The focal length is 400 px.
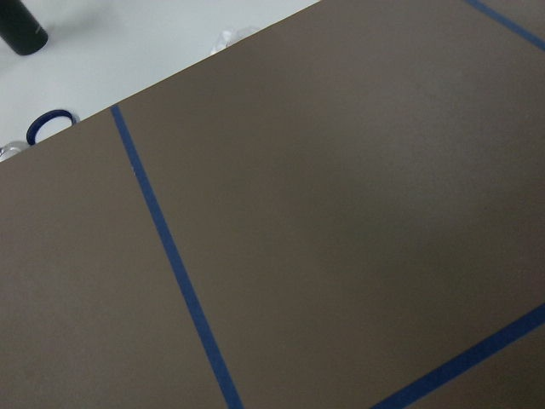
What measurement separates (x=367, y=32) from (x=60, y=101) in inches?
20.39

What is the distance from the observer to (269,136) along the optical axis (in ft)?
1.263

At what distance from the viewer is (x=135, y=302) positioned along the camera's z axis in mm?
328

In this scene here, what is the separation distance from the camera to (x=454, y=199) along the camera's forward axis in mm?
316

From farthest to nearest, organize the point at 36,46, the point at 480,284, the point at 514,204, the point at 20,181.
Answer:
the point at 36,46, the point at 20,181, the point at 514,204, the point at 480,284

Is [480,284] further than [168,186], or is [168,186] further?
[168,186]

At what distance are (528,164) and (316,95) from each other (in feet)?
0.646

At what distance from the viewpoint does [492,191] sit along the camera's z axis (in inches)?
12.35

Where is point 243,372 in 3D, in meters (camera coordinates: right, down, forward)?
(-0.021, 0.120, 0.285)

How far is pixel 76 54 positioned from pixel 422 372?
758 mm

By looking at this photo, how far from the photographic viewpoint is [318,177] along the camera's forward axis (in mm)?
352

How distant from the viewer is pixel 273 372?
0.281 metres

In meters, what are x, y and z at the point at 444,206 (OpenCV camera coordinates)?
(0.137, 0.000, 0.315)

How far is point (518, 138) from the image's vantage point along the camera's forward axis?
1.087ft

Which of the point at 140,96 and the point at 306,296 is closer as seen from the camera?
the point at 306,296

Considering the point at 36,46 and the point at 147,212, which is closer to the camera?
the point at 147,212

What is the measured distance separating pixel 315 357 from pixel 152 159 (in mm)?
247

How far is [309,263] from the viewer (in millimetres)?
315

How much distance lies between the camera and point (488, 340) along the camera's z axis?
264 mm

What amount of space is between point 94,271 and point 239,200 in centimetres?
14.2

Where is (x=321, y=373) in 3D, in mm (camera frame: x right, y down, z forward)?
(34, 117, 275)

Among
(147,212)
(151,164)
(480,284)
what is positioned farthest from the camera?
(151,164)

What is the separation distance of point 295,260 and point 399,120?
0.163 meters
